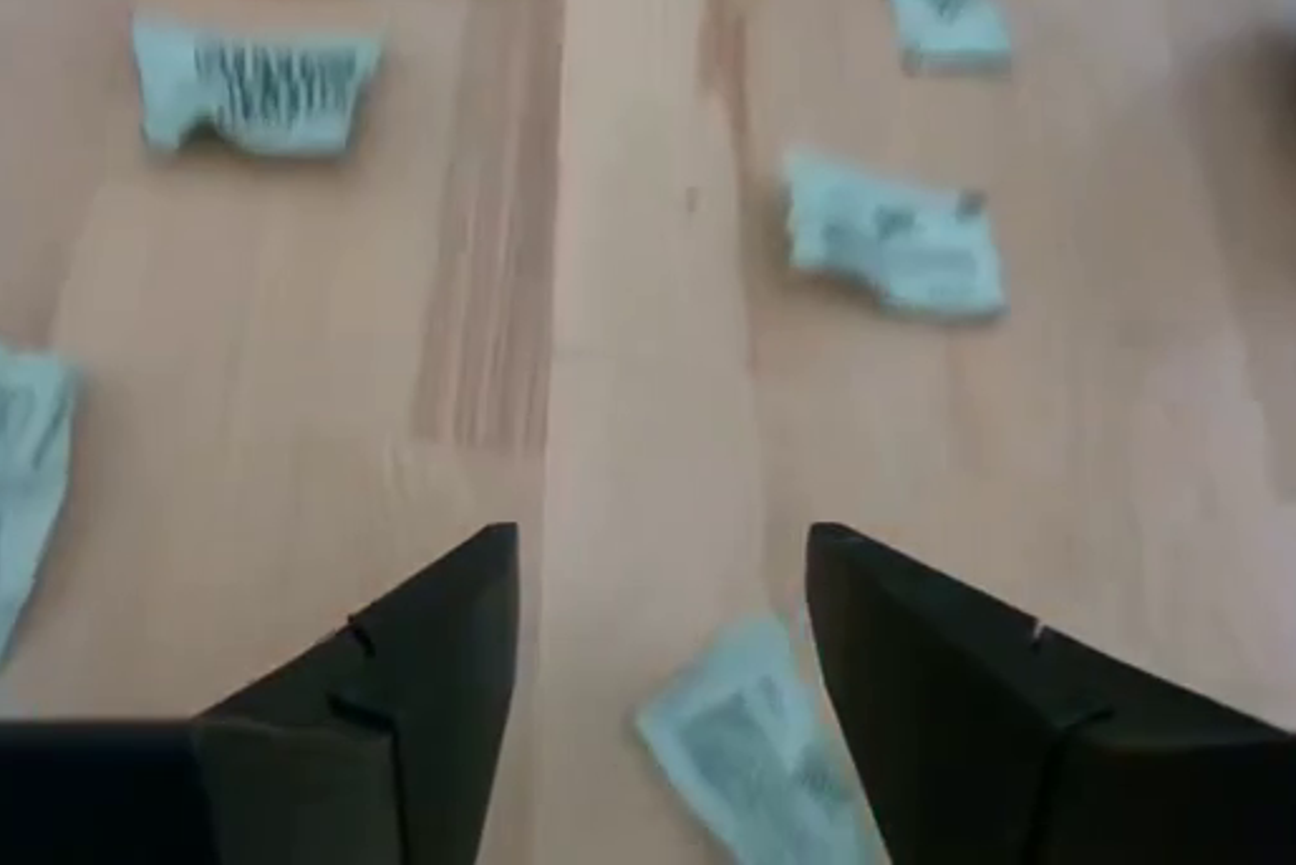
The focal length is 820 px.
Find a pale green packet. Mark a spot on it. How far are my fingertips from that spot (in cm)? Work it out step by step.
Where the fingertips would meet: at (658, 554), depth: about 10.9 cm
Pale green packet: at (271, 87), depth: about 16.2 cm
Forward = object depth - fingertip depth = 16.2 - 10.9 = 5.3 cm
Right of the fingertips: about -7.2 cm
Down from the fingertips: about -8.4 cm
Total distance = sqrt(forward^2 + right^2 + down^2) = sqrt(5.3^2 + (-7.2)^2 + (-8.4)^2) = 12.3 cm
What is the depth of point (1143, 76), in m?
0.221
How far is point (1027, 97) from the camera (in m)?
0.210
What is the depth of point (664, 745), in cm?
14.7
